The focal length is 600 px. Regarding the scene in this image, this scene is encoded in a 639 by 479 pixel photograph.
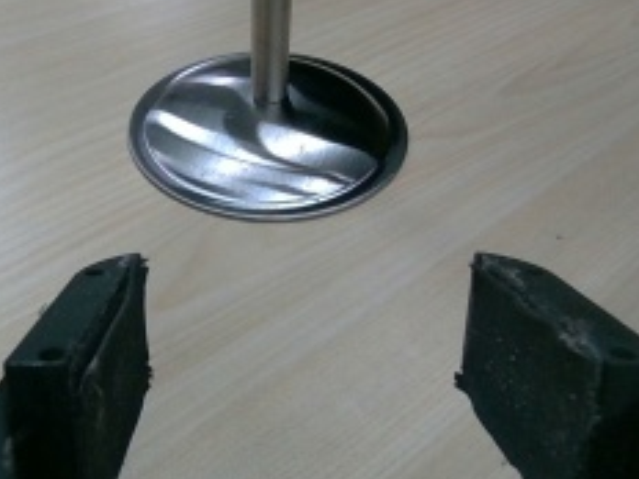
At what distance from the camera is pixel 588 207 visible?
306 millimetres

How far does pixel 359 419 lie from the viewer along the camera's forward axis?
214 millimetres

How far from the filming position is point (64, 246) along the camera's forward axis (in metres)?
0.255

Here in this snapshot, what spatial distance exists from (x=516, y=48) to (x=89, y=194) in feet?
0.958

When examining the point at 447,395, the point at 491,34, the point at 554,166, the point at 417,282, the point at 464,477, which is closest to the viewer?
the point at 464,477

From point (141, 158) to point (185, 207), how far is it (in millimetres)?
40

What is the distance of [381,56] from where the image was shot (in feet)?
1.275

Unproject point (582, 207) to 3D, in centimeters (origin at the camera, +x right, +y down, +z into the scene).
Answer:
(12.7, -1.5, 30.5)

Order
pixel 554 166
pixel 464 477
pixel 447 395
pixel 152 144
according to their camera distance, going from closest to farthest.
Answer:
pixel 464 477
pixel 447 395
pixel 152 144
pixel 554 166

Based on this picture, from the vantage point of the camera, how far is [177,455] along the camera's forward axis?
0.645 feet

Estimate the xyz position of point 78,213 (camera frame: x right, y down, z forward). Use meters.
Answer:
(-0.113, -0.012, 0.270)

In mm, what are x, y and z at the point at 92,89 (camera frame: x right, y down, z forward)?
(-132, -87, 337)

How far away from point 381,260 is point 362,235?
0.053 ft

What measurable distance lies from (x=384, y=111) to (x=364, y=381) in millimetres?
163

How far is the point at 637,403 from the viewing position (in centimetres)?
7.3

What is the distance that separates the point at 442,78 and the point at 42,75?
0.789 feet

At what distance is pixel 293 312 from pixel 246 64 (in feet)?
0.539

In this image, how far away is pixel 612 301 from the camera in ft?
0.868

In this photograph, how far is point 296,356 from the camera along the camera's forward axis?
0.752 ft

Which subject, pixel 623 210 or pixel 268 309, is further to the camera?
pixel 623 210

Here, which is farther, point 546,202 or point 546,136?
point 546,136

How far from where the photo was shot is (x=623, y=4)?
472 millimetres

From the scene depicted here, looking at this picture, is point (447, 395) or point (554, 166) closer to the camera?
point (447, 395)
